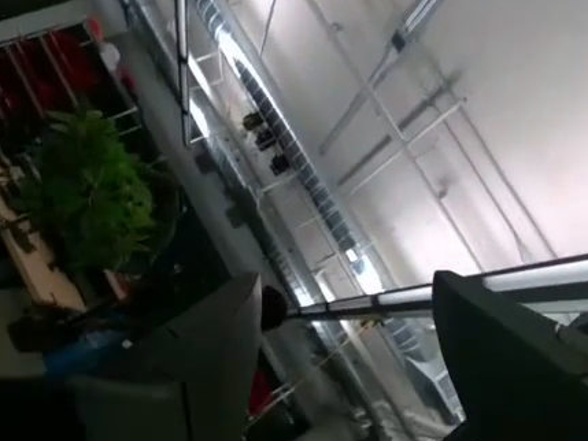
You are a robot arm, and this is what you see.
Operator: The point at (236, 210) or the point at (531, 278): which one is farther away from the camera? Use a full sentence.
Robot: Of the two, the point at (236, 210) and the point at (531, 278), the farther is the point at (236, 210).
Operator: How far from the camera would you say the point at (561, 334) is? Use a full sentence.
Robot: The distance between the lens and the point at (561, 334) is 0.2 ft.
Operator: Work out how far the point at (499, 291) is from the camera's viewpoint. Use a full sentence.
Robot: In camera coordinates, the point at (499, 291) has a depth of 6.3 ft.
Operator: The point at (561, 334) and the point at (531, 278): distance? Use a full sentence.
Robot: The Euclidean distance from the point at (561, 334) to the point at (531, 278) measures 6.3 ft.
